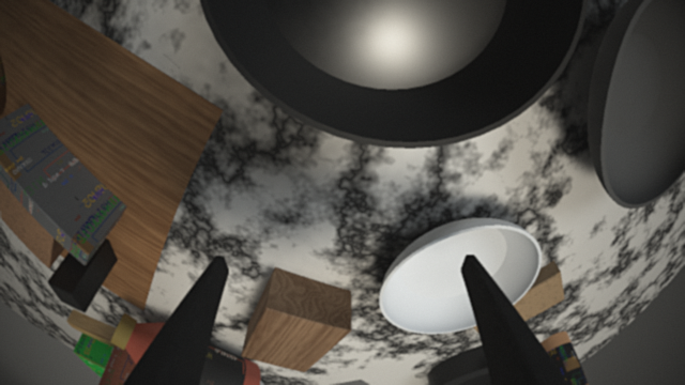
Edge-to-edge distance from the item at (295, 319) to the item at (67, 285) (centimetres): 10.9
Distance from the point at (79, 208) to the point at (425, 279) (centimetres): 19.8
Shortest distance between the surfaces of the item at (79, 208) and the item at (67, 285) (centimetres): 3.1
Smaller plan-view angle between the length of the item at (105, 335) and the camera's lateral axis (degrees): 9
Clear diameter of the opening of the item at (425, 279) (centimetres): 8.8
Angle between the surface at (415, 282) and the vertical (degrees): 90
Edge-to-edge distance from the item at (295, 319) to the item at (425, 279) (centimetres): 1.8
